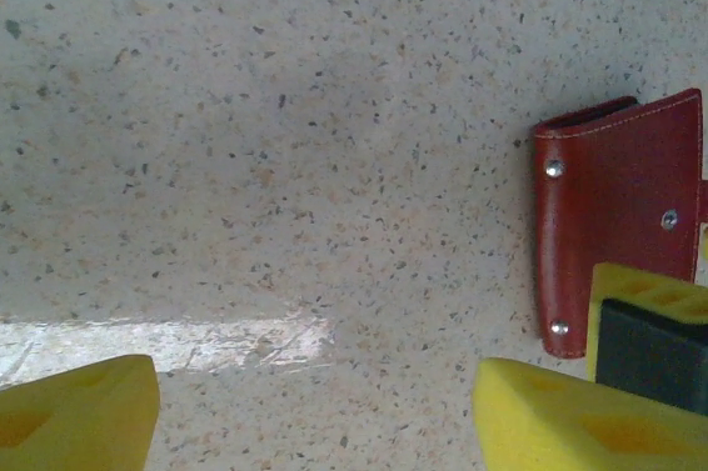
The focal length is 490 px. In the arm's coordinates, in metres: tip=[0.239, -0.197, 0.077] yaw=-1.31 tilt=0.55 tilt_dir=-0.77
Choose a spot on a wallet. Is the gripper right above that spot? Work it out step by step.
Wallet: at (617, 165)
Spot straight below the gripper: (215, 273)
Error right in the picture ≈ 0.158 m
Error up in the picture ≈ 0.027 m
Picture right, in the arm's axes = (cos(yaw), sin(yaw)) = (cos(-1.31), sin(-1.31)) = (0.258, -0.966)
Picture up, in the arm's axes = (-sin(yaw), cos(yaw)) = (0.966, 0.258)
Move = error right · picture right + error up · picture up = 0.158 · (0.258, -0.966) + 0.027 · (0.966, 0.258) = (0.067, -0.146) m
Goal = tip + move = (0.239, -0.197) + (0.067, -0.146) = (0.306, -0.343) m
Distance to move = √(0.067² + (-0.146)²) = 0.161 m
Lined up (within 0.02 m)? 0.161 ≥ 0.02, so no
